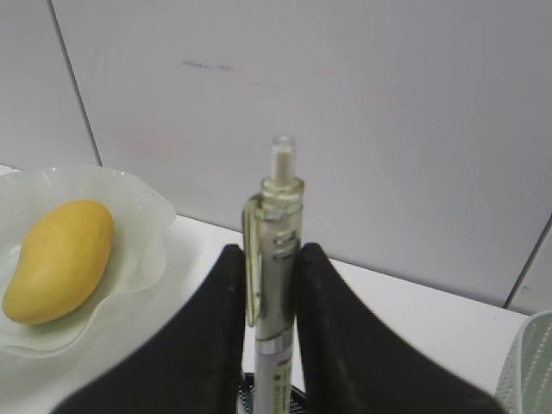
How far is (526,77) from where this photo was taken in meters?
0.242

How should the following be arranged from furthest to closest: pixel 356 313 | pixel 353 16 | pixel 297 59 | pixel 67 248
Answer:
pixel 67 248
pixel 297 59
pixel 353 16
pixel 356 313

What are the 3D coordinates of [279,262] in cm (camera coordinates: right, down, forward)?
(0.1, 1.8, 10.8)

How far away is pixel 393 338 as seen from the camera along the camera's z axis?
7.5 cm

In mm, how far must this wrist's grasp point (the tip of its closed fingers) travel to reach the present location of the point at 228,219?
286

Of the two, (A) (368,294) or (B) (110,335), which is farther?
(A) (368,294)

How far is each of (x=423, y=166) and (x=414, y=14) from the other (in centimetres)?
10.3

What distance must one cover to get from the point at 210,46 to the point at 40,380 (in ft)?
0.822

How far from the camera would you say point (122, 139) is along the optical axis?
39.8 centimetres

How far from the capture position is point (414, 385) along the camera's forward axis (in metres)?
0.060

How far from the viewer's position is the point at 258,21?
11.11 inches

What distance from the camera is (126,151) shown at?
40.5 cm

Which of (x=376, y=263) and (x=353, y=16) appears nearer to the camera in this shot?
(x=353, y=16)

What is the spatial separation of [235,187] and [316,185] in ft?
0.255

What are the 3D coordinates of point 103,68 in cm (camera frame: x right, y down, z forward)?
(-14.6, -10.2, 35.6)

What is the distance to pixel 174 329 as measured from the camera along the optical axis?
78 millimetres

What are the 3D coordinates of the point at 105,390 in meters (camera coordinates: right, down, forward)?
(-0.024, 0.028, 0.060)

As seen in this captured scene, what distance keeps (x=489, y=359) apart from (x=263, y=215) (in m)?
0.273

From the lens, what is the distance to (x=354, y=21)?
0.259m

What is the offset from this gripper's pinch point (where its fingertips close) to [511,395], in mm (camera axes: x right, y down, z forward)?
(113, 73, 83)

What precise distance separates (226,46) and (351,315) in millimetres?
258

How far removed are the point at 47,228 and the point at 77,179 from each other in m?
0.081

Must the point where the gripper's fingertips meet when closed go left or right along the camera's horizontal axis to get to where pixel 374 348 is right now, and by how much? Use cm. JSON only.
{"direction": "right", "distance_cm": 1.8}

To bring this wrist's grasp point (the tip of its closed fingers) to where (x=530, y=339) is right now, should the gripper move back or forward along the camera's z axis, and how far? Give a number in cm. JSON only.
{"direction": "forward", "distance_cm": 11.9}

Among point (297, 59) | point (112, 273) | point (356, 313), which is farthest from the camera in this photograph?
point (112, 273)

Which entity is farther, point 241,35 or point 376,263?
point 376,263

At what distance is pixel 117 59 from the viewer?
344 mm
